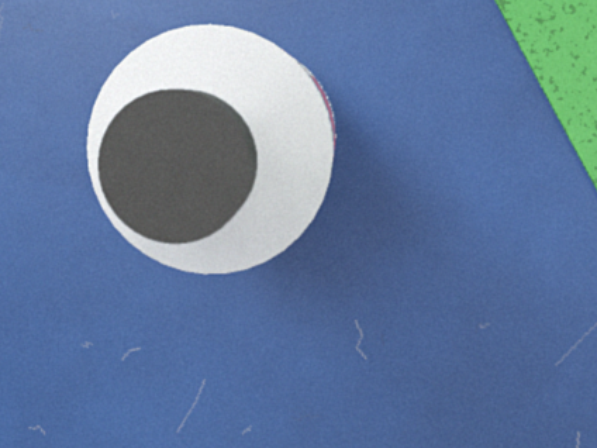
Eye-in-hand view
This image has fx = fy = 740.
I want to know how far the bottle @ <209, 148> is from the camera.
139mm
Looking at this photo, what's the depth of point <71, 369>?
278mm
Where along the depth axis is point <75, 354>, counting from the camera?
277mm
Does the gap between the lens and point <470, 131> exceed 200mm? Write 1 for yes and 0 for no.
1
Please report the distance between the lens and point <90, 27>.
256mm
i need the depth for point <51, 289>
273mm
